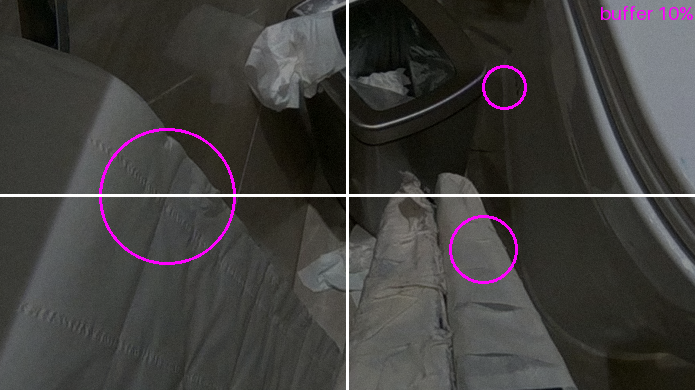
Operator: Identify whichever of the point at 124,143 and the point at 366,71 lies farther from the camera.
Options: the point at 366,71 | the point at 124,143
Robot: the point at 366,71
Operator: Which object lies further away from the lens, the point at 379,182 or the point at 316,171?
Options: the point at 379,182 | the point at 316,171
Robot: the point at 316,171
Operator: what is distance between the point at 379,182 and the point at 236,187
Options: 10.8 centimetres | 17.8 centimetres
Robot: 17.8 centimetres
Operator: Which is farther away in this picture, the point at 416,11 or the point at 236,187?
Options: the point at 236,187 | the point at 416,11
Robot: the point at 416,11
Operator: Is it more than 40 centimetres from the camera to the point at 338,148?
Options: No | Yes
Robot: Yes
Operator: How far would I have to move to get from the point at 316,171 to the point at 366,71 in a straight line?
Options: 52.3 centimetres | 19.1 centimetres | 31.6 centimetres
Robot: 19.1 centimetres
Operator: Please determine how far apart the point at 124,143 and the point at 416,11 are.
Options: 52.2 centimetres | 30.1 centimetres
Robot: 52.2 centimetres
